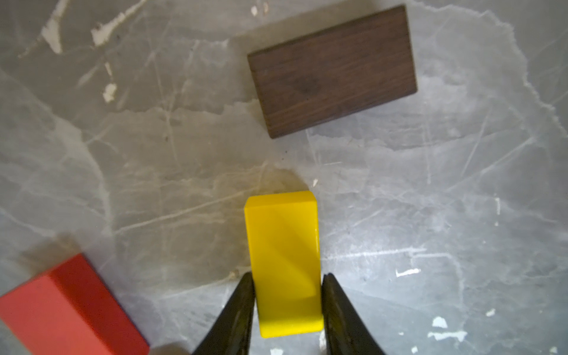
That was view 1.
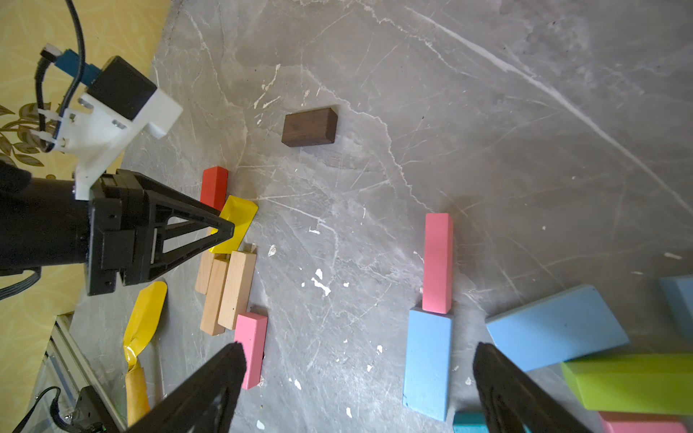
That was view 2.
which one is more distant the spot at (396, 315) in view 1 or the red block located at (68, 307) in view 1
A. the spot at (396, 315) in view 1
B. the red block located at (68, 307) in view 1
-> A
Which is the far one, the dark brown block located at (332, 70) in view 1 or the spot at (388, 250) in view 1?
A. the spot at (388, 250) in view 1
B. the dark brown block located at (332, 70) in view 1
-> A
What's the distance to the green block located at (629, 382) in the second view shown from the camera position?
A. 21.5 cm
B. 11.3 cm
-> B
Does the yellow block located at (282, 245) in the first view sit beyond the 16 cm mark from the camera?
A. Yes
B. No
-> B
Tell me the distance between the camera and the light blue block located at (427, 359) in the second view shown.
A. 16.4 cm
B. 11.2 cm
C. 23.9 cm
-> A
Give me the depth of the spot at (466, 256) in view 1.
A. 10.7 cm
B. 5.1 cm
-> A
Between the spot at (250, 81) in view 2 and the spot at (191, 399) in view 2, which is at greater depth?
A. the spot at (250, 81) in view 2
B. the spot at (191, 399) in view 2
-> A
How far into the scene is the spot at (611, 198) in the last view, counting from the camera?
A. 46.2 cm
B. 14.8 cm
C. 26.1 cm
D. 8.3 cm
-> B
